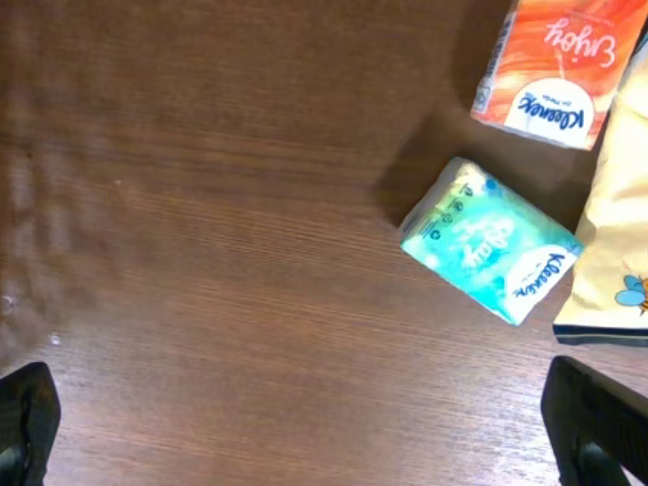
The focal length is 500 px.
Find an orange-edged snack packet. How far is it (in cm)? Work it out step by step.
Location: (575, 19)
Edges: (503, 24), (623, 72)
Apparent size = √((623 − 503)² + (72 − 24)²) = 129 px
Actual size ≈ 5.5 cm
Depth = focal length × actual size / apparent size = 500 × 5.5 / 129 = 21.3 cm
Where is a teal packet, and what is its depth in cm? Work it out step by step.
Location: (477, 234)
Edges: (425, 196), (551, 288)
Apparent size = √((551 − 425)² + (288 − 196)²) = 156 px
Actual size ≈ 7.5 cm
Depth = focal length × actual size / apparent size = 500 × 7.5 / 156 = 24.0 cm
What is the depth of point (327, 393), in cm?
29.6
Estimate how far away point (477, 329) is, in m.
0.28
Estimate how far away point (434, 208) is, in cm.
23.6
